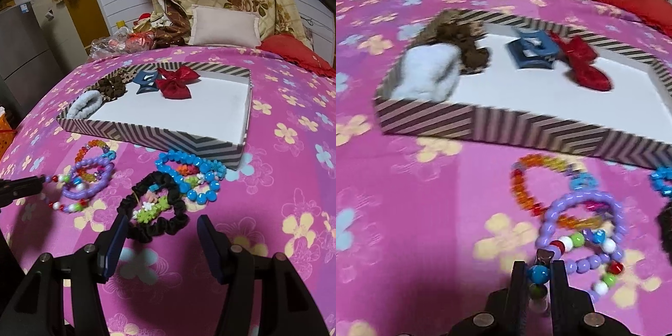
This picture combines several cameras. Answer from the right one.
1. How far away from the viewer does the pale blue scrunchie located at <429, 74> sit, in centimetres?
20 cm
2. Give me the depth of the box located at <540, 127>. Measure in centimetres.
19 cm
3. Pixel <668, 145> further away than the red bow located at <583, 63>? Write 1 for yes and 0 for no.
0
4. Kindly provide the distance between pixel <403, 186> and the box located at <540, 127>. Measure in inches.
4 in
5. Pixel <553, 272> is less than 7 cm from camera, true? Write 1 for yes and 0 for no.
0
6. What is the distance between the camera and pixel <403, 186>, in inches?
7 in
